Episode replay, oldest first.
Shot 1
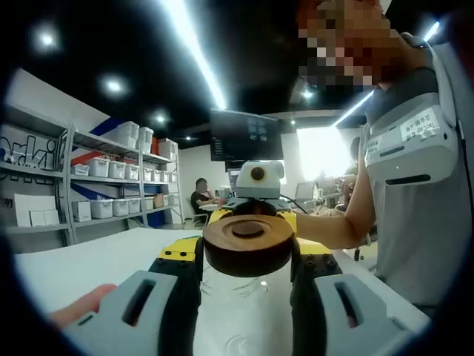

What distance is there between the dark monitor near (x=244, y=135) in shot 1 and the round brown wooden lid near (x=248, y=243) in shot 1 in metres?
~1.00 m

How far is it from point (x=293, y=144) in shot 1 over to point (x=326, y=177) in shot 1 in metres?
~1.54 m

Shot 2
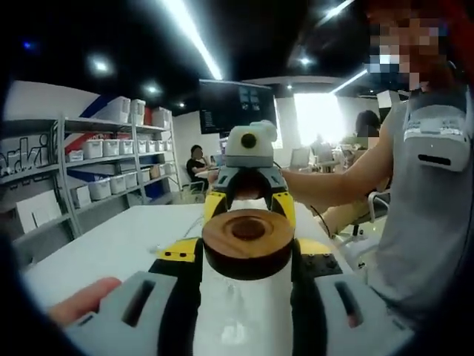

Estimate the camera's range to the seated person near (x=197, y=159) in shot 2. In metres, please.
~2.84 m

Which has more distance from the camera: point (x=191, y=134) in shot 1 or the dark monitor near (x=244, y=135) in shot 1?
point (x=191, y=134) in shot 1

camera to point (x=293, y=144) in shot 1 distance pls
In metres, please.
~4.54 m

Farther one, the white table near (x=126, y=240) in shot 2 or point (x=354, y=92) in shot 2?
point (x=354, y=92) in shot 2

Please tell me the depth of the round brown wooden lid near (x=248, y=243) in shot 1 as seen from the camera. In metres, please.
~0.10 m

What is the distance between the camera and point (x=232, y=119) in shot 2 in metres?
~0.95 m

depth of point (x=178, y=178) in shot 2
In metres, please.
~3.76 m

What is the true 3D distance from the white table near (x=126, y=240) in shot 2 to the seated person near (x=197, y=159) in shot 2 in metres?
~2.42 m

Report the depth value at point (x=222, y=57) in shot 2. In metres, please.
~2.50 m

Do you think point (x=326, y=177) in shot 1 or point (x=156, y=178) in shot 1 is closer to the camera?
point (x=156, y=178) in shot 1

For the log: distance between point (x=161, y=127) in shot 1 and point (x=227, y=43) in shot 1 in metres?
~2.83 m

